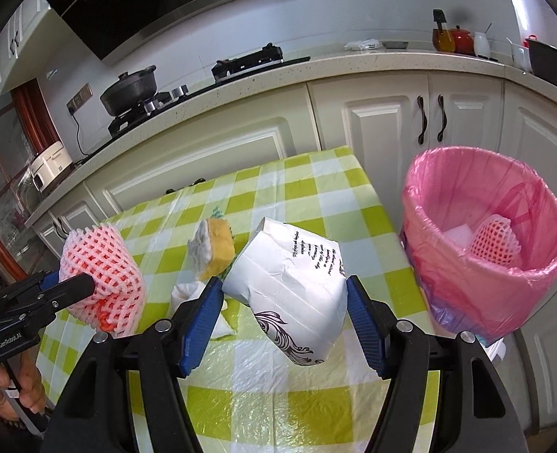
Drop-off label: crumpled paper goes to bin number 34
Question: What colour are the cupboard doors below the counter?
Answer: White or off-white

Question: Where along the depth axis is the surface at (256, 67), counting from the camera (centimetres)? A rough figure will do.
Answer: 54 centimetres

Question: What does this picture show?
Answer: It shows a kitchen with crumpled items on a green and white surface, a pink bin on the right, and black gripper parts in the foreground.

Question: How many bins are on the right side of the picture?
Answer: One

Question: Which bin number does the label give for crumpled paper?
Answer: The label gives bin number 34.

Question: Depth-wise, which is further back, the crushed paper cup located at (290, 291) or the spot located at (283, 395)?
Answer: the spot located at (283, 395)

